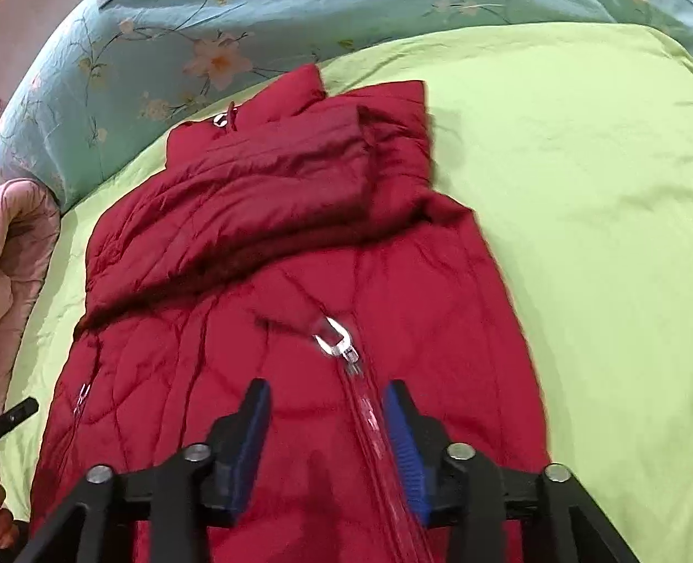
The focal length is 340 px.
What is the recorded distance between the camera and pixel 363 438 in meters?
0.148

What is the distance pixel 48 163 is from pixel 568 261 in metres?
0.897

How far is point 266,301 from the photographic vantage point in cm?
21.8

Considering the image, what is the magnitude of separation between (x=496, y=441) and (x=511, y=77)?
390mm

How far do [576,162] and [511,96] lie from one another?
0.124 meters

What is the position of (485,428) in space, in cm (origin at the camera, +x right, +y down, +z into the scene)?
(6.1, 6.2, 12.7)

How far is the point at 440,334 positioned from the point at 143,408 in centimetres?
23.6

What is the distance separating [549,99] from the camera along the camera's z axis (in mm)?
277

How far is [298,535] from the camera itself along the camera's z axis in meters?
0.122

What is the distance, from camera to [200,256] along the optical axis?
10.29 inches

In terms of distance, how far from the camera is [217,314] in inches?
10.02

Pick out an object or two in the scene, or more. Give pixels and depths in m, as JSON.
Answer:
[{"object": "zipper", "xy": [368, 418], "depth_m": 0.154}]

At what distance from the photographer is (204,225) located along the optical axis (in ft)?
0.863

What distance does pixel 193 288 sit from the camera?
11.26 inches

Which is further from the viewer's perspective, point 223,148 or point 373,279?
point 223,148

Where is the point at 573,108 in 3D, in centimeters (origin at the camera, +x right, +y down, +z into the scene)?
(23.5, -17.8, 25.8)

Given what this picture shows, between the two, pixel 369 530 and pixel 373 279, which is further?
pixel 373 279

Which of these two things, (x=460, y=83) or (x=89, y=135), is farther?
(x=89, y=135)
